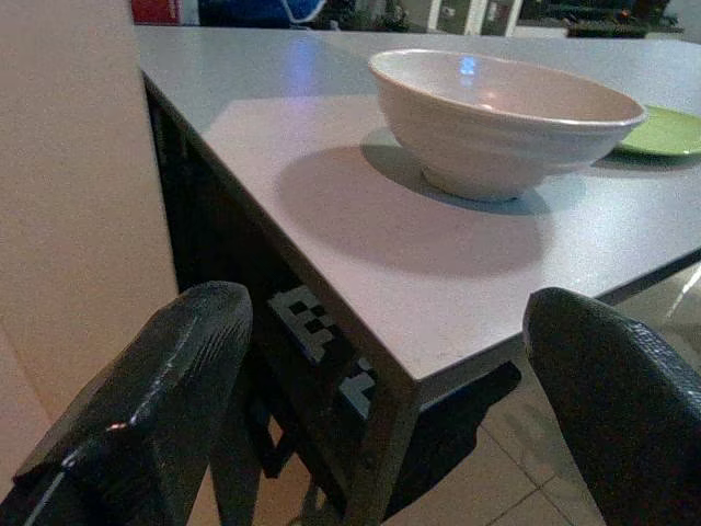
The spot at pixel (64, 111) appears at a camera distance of 22.0 cm.
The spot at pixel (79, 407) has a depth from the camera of 6.1 cm.
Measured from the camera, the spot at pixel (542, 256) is 27.2 cm away.
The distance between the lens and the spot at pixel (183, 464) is 6.8 cm.
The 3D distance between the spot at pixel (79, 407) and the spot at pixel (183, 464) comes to 1.8 cm.
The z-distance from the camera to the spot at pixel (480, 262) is 26.1 cm.
